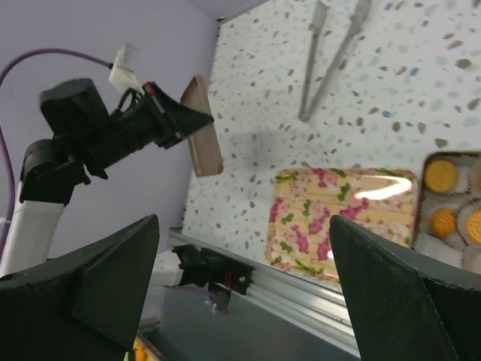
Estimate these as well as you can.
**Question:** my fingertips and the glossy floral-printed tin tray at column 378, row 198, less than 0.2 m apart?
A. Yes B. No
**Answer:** B.

